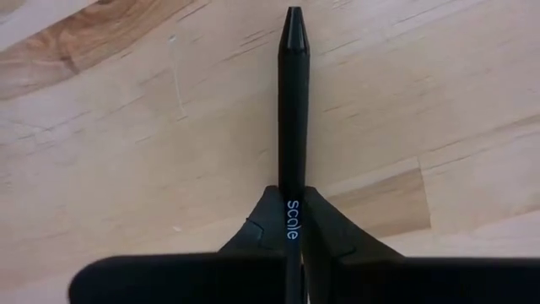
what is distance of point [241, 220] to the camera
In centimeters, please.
about 10.4 centimeters
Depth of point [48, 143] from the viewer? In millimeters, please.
about 93 millimeters
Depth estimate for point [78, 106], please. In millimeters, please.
about 88 millimeters
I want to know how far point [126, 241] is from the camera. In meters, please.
about 0.111 meters
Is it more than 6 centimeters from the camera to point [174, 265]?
no
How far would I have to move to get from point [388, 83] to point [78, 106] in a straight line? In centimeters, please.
about 9.8 centimeters
